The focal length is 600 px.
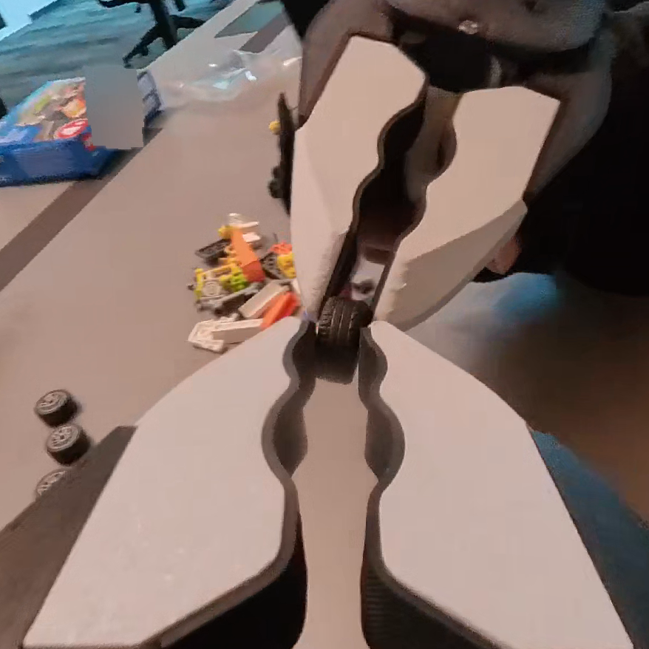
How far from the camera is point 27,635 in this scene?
0.203 feet

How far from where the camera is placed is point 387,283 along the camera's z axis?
0.15m

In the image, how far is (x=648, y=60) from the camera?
0.29m

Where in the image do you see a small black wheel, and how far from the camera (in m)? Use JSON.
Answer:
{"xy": [338, 327], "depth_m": 0.137}

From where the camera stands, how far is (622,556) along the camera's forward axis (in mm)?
71

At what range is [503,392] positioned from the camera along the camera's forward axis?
0.915 feet

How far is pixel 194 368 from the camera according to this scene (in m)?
0.35

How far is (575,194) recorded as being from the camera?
0.996ft
